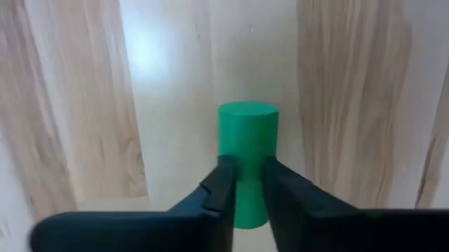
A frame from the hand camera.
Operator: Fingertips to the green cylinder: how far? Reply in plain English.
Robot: About 0.026 metres.
